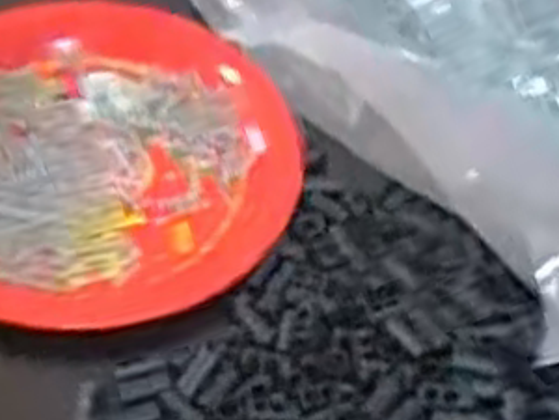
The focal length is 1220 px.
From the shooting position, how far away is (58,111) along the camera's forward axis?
512mm

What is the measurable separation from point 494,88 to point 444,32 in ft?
0.112

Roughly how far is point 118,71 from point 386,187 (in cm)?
12.9

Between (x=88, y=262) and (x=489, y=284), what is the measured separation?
0.147 meters

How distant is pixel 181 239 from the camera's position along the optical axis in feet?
1.548

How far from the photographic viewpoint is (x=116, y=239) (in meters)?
0.466

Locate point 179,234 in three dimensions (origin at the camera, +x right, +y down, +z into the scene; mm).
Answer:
(-39, 9, 474)

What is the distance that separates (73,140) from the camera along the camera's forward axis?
49.9 centimetres

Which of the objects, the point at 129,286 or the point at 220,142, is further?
the point at 220,142

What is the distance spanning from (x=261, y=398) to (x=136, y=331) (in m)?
0.053

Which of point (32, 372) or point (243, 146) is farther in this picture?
point (243, 146)

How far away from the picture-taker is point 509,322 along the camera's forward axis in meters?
0.423

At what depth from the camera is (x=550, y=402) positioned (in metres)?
0.398

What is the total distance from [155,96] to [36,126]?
0.053m

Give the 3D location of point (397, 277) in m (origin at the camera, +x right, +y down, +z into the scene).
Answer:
(0.042, 0.024, 0.447)

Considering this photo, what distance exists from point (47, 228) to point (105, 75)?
3.55 inches

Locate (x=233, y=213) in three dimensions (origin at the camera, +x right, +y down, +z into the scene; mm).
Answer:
(-18, 1, 481)

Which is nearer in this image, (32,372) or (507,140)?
(32,372)

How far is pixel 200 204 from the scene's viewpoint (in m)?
0.486

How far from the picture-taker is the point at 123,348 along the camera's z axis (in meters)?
0.429

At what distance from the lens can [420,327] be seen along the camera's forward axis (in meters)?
0.432
